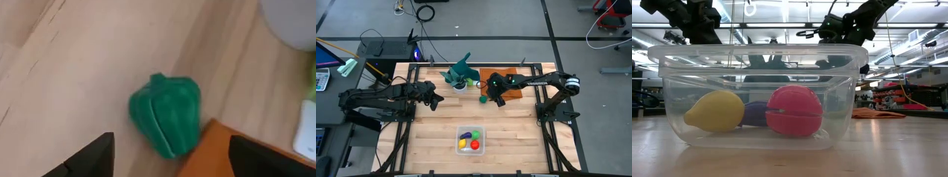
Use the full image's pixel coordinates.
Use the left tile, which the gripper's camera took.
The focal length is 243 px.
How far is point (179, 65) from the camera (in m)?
0.21
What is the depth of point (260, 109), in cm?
21.5
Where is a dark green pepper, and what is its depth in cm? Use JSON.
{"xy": [165, 114], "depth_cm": 15.4}
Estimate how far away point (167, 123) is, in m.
0.15
